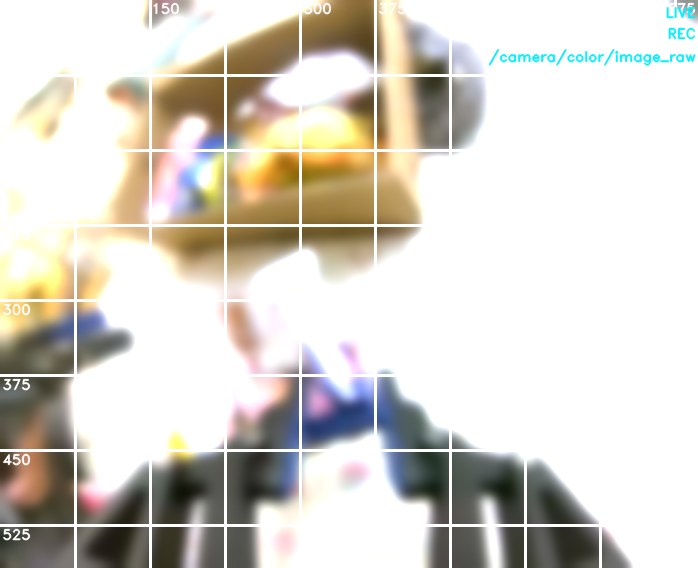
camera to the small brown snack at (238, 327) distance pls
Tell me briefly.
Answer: Estimated at 23.2 centimeters.
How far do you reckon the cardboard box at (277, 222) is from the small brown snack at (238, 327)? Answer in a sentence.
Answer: The distance is about 9.3 centimeters.
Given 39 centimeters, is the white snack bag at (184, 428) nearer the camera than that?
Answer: yes
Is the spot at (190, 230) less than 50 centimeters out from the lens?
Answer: yes
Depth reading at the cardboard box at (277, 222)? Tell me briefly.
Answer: Maybe 20.0 centimeters.
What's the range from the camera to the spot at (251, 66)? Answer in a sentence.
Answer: The spot at (251, 66) sits about 23.6 centimeters away.
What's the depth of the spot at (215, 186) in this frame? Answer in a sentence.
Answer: Its depth is about 22.6 centimeters.
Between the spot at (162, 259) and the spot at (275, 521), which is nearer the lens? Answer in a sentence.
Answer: The spot at (275, 521) is nearer the lens.
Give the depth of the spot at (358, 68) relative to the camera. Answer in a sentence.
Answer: It's about 18.7 centimeters away.
